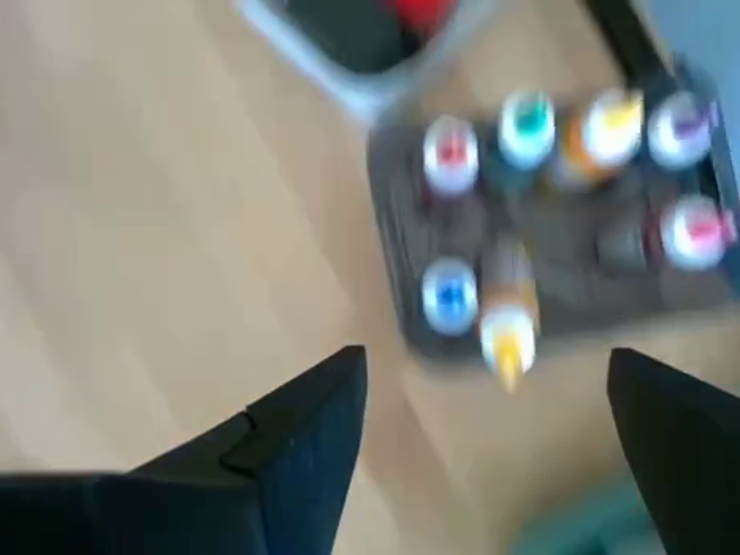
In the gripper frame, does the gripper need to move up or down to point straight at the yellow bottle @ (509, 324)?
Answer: down
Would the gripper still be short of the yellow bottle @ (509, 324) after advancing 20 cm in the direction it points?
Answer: No
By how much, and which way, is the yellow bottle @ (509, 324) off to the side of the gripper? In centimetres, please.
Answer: 2.1 right
